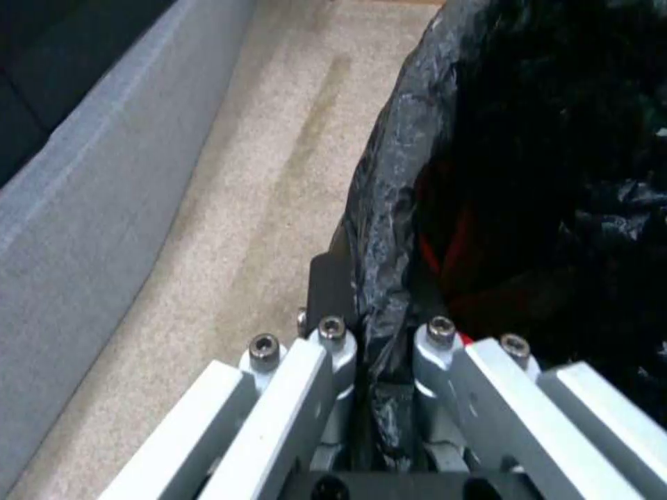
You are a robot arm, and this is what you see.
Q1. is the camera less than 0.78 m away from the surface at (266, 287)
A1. yes

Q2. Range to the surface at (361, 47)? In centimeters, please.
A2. 74.9 cm

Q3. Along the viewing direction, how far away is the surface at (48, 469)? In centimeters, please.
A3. 37.8 cm

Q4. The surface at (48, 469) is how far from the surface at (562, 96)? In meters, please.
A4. 0.533 m

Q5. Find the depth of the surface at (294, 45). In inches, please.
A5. 30.7 in

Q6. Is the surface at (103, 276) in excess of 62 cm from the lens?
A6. no

